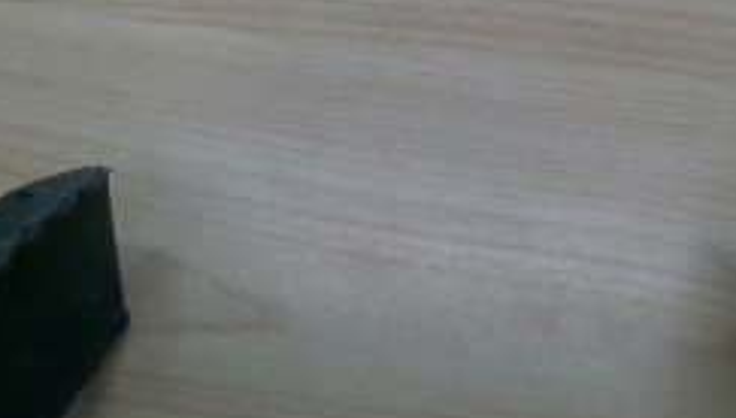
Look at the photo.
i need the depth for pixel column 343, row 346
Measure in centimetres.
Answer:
10.0cm
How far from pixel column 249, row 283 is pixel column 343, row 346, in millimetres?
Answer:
18mm
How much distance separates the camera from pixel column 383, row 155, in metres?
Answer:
0.110m
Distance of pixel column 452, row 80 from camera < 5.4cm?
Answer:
no
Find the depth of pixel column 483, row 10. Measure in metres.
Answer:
0.121m
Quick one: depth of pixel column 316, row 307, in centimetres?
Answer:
10.2cm
